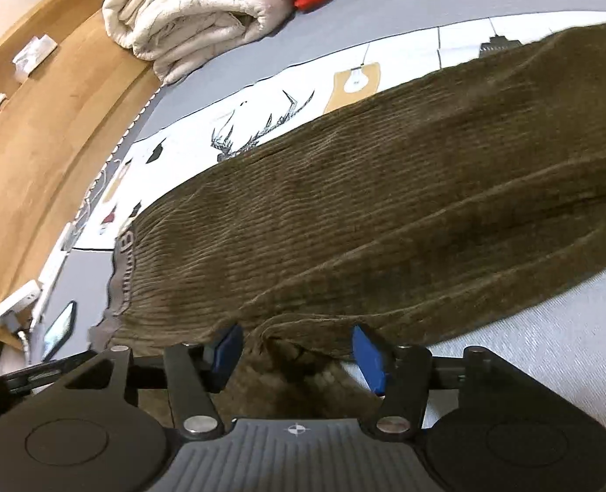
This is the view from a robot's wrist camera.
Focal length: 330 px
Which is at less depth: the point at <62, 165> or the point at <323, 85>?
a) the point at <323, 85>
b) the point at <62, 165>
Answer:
a)
